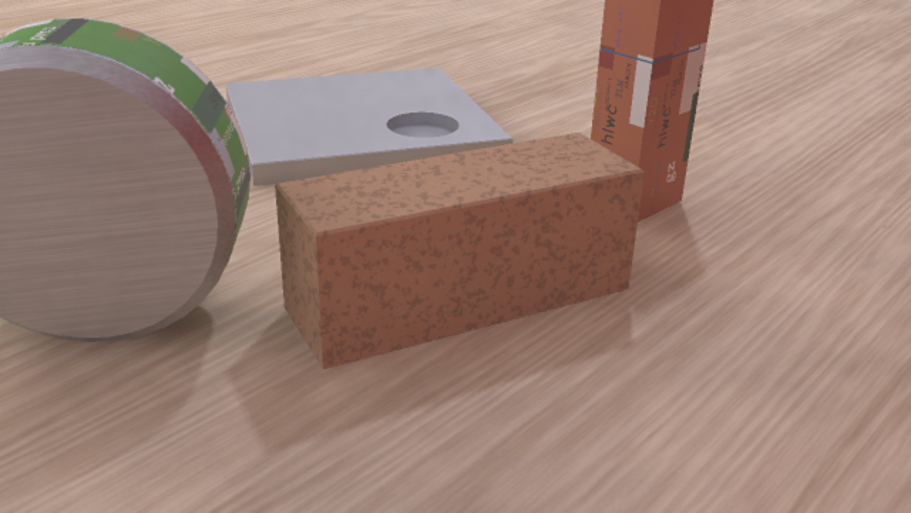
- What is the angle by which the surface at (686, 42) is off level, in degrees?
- around 90 deg
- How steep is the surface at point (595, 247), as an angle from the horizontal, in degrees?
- around 90 deg
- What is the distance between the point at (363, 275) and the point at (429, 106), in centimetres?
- around 19cm
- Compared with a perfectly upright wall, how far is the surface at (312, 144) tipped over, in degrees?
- around 90 deg
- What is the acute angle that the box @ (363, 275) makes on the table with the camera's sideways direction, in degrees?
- around 27 deg
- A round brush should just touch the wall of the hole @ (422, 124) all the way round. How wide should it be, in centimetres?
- around 3cm
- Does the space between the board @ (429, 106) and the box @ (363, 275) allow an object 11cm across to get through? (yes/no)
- no
